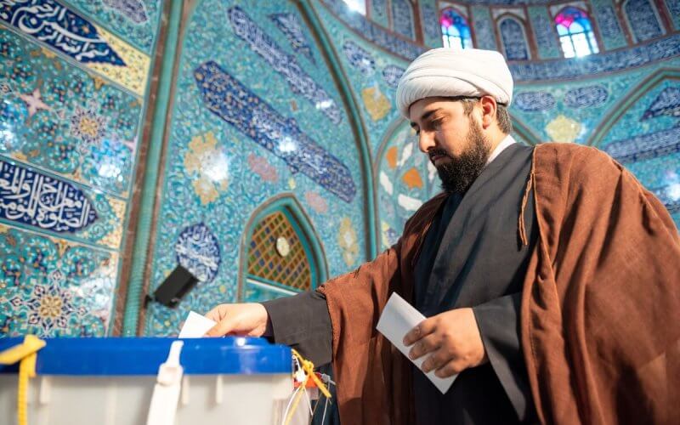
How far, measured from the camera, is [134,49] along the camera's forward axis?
291 centimetres

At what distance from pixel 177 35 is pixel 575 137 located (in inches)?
232

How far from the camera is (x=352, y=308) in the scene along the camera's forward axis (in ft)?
3.61

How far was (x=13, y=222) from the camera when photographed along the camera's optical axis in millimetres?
2115

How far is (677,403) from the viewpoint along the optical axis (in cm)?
64

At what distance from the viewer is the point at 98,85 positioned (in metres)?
2.64

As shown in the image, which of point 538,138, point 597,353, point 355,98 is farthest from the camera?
point 538,138

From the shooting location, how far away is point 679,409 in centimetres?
64

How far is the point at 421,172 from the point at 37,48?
4.51 m

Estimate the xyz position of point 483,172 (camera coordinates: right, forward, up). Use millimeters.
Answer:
(337, 1104, 95)

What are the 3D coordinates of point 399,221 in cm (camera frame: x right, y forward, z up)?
(69, 548, -10)

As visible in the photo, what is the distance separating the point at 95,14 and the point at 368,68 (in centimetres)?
335

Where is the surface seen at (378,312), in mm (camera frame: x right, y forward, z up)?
(94, 1143, -243)

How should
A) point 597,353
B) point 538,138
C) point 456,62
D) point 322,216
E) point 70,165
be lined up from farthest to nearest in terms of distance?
point 538,138, point 322,216, point 70,165, point 456,62, point 597,353

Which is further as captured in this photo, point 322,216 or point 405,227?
point 322,216

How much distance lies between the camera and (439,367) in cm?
75

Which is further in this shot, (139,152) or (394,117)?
(394,117)

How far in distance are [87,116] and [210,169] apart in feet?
2.75

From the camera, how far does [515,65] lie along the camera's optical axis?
7277 mm

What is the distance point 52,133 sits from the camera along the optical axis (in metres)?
2.37

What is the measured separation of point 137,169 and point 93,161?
25 centimetres

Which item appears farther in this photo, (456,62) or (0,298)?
(0,298)

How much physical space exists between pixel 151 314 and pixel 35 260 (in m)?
0.64
